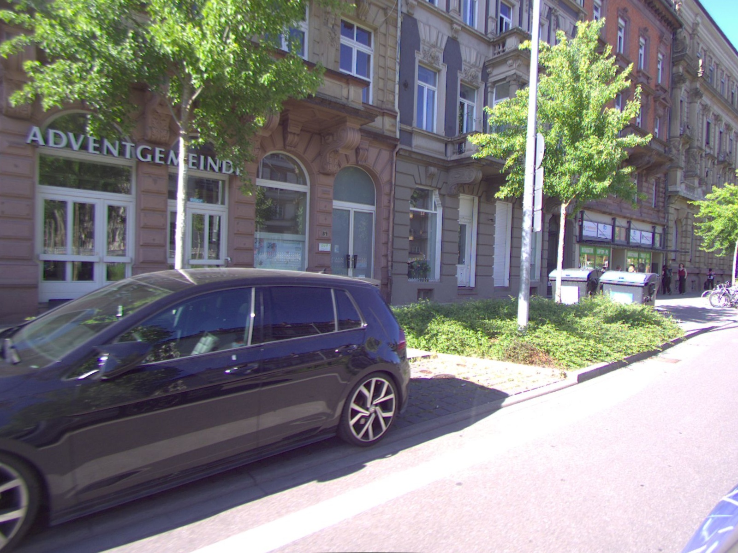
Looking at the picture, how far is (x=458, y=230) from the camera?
640 inches

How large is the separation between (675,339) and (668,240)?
925 inches

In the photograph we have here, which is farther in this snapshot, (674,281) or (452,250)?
(674,281)

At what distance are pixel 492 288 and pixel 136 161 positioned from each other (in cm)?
1286

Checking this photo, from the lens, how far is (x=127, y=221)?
9859 mm

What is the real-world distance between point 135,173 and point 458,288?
1075 cm

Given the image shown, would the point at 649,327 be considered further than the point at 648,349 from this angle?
Yes

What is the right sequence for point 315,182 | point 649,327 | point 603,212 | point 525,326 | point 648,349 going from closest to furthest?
point 525,326 → point 648,349 → point 649,327 → point 315,182 → point 603,212

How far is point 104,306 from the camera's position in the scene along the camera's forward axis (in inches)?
121

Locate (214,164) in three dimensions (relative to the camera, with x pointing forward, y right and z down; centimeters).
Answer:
(1044, -353, -247)

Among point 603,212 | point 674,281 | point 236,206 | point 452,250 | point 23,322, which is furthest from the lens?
point 674,281

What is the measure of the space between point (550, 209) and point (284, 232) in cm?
1290

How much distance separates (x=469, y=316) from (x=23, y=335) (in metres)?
6.88

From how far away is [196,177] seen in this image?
38.0 ft

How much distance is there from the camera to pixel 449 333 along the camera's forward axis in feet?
26.3

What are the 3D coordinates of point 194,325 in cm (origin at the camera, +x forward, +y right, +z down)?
(430, -164, 44)

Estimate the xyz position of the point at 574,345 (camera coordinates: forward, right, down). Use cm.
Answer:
(742, 333, 107)

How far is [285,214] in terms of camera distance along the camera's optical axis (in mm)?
14100

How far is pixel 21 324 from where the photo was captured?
346 cm

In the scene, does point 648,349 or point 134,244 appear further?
point 134,244

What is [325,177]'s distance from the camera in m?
12.6

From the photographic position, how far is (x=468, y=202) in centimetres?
1720

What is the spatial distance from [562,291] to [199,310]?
35.1 feet
